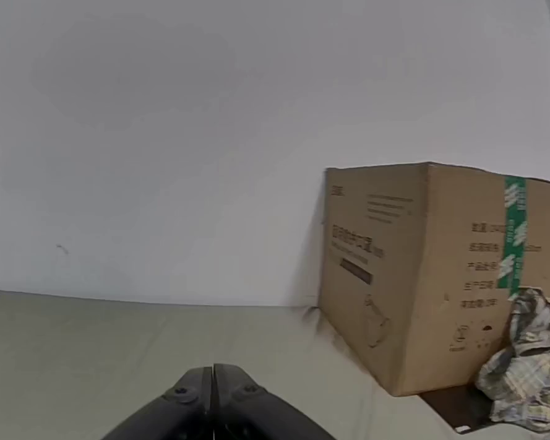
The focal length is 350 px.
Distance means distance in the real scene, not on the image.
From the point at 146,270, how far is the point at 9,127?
73.2 centimetres

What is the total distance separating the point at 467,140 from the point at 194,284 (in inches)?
48.83

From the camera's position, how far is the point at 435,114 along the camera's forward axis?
4.251ft

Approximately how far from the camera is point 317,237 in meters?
1.256

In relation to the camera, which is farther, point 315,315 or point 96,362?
point 315,315

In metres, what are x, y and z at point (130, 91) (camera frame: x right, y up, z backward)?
(-0.477, 0.438, -1.063)

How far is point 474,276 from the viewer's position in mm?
687

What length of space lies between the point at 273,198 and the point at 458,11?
120.0 centimetres

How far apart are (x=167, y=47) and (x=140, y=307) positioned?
89.1 cm

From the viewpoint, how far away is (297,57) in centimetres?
116.5

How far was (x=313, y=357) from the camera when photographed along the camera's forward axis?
86.3cm

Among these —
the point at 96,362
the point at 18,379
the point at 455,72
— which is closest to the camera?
the point at 18,379

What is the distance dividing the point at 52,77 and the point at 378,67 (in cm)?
119.6

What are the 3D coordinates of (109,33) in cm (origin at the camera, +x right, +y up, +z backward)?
(-55.8, 65.8, -102.0)

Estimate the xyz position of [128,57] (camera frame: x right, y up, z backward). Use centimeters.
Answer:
(-48.4, 56.3, -104.7)

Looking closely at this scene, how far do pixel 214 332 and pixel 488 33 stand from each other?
171.1 centimetres

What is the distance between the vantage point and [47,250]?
106.2 cm

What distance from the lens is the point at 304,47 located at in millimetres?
1164

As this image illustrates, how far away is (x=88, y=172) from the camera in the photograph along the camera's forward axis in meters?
1.065

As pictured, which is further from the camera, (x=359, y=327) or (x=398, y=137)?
(x=398, y=137)

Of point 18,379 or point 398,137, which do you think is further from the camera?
point 398,137

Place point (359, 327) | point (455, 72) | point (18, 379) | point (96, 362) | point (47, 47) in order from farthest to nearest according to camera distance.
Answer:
point (455, 72), point (47, 47), point (359, 327), point (96, 362), point (18, 379)

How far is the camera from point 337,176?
3.734ft
